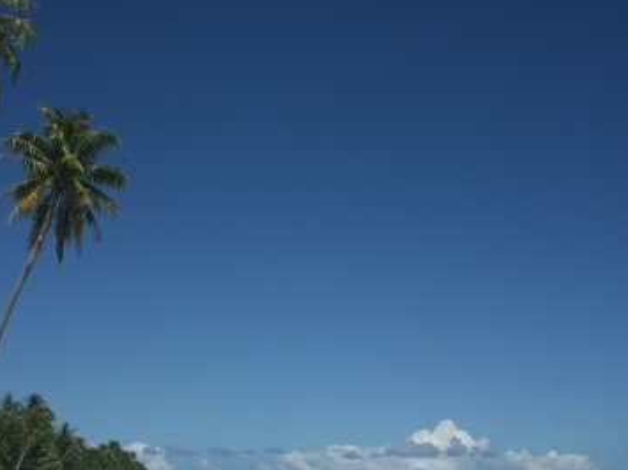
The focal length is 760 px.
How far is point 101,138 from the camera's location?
3133cm

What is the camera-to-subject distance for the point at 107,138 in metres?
31.4

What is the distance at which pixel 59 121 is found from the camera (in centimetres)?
3096

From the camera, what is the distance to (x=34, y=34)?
22.6 metres

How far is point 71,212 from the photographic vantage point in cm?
3086

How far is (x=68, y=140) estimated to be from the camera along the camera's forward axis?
30736 mm
